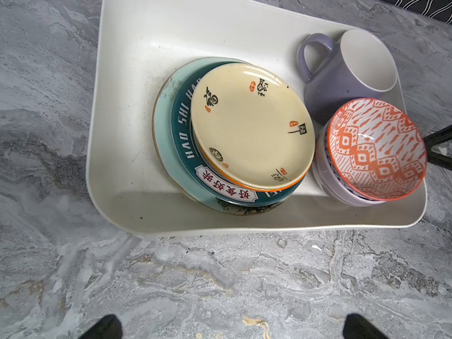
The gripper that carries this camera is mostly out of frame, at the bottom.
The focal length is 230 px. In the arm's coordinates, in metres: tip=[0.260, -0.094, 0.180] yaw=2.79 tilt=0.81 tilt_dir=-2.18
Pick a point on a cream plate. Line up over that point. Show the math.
Cream plate: pixel (252, 126)
Where the gripper would land: (190, 297)
Error right in the image ≈ 0.060 m
Error up in the image ≈ 0.182 m
Image right, in the arm's axes = (cos(yaw), sin(yaw)) = (cos(2.79), sin(2.79)) = (-0.939, 0.344)
Image up, in the arm's axes = (-sin(yaw), cos(yaw)) = (-0.344, -0.939)
Move = error right × image right + error up × image up = 0.060 × (-0.939, 0.344) + 0.182 × (-0.344, -0.939) = (-0.119, -0.150) m
Goal = tip + move = (0.260, -0.094) + (-0.119, -0.150) = (0.141, -0.244) m
Length of the move = √((-0.119)² + (-0.150)²) = 0.191 m
Lined up before the move (within 0.02 m)? 0.191 ≥ 0.02, so no
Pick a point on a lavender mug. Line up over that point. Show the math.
Lavender mug: pixel (350, 72)
Where the gripper would land: (190, 297)
Error right in the image ≈ 0.164 m
Error up in the image ≈ 0.233 m
Image right, in the arm's axes = (cos(yaw), sin(yaw)) = (cos(2.79), sin(2.79)) = (-0.939, 0.344)
Image up, in the arm's axes = (-sin(yaw), cos(yaw)) = (-0.344, -0.939)
Move = error right × image right + error up × image up = 0.164 × (-0.939, 0.344) + 0.233 × (-0.344, -0.939) = (-0.234, -0.162) m
Goal = tip + move = (0.260, -0.094) + (-0.234, -0.162) = (0.026, -0.256) m
Length of the move = √((-0.234)² + (-0.162)²) = 0.285 m
Lined up before the move (within 0.02 m)? 0.285 ≥ 0.02, so no
